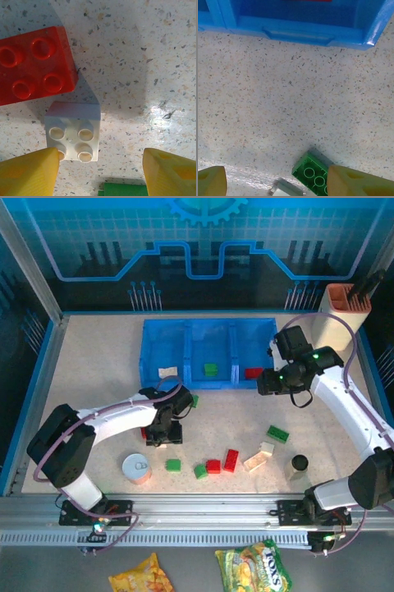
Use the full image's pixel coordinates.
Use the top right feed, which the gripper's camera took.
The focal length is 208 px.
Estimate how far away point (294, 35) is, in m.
0.218
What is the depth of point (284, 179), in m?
0.279
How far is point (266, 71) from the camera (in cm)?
27.2
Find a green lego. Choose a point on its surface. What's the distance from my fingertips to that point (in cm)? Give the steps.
Where the fingertips would meet: pixel (276, 176), depth ≈ 9.3 cm
Green lego: pixel (314, 176), depth ≈ 25.5 cm
Forward = object depth − fingertip depth = 25.5 − 9.3 = 16.2 cm
Right of the fingertips ≈ 5.0 cm
Down from the fingertips ≈ 6.1 cm
Total distance = √(forward² + right² + down²) = √(16.2² + 5.0² + 6.1²) = 18.0 cm
